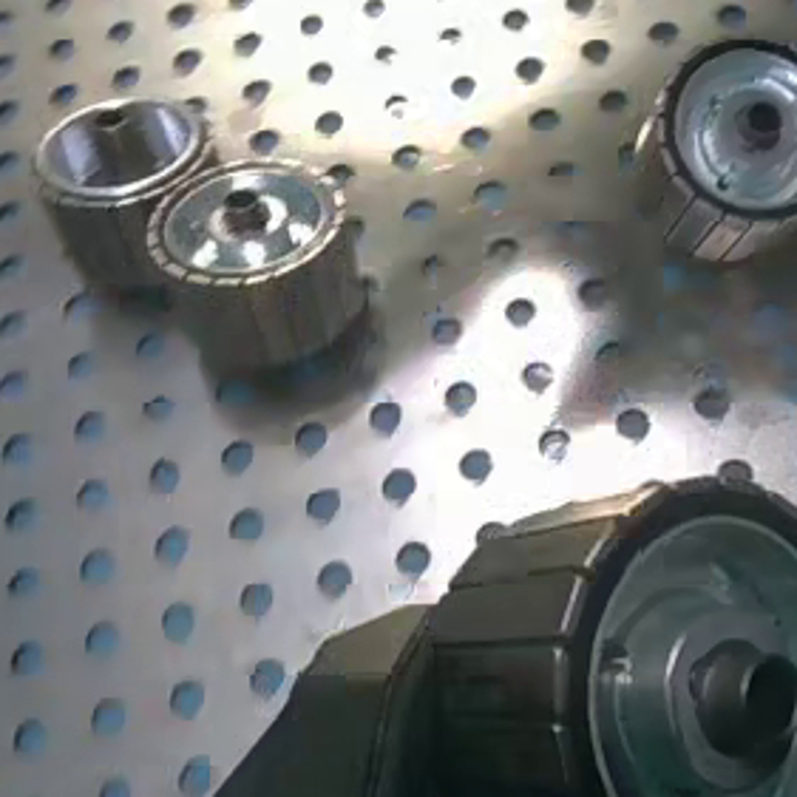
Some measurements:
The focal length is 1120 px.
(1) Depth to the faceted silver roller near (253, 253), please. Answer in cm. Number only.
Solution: 20.8
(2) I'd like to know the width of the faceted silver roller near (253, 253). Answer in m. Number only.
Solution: 0.036
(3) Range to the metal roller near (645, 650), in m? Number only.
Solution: 0.098
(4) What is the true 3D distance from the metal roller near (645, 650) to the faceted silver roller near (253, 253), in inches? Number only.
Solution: 5.5
